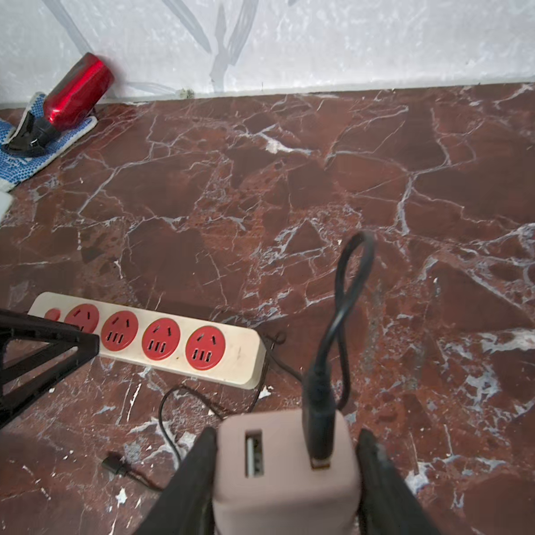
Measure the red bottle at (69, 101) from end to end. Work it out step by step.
Physical size ≈ 18.2 cm
Endpoints: (18, 155), (105, 65)
Apparent size = √((105 - 18)² + (155 - 65)²) = 125 px
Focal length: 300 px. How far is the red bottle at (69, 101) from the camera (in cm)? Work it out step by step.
Distance from the camera = focal length · physical size / apparent size = 300 · 18.2 / 125 = 43.7 cm
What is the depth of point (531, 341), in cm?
26.6
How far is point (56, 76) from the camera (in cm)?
51.9
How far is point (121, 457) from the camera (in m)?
0.269
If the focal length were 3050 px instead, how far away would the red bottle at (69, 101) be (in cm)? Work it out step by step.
Distance from the camera = focal length · physical size / apparent size = 3050 · 18.2 / 125 = 444.1 cm
